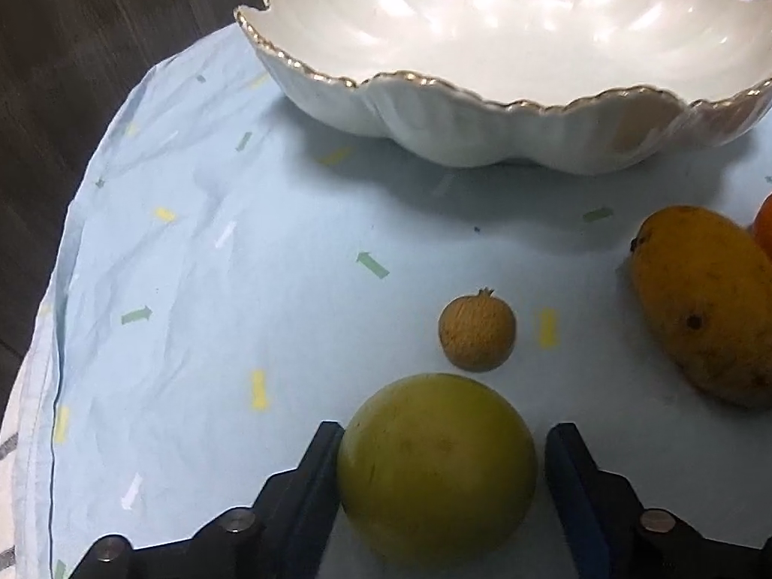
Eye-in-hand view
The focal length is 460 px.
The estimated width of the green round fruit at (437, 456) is 44 mm.
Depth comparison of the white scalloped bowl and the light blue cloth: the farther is the white scalloped bowl.
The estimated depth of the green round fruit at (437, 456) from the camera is 88 mm.
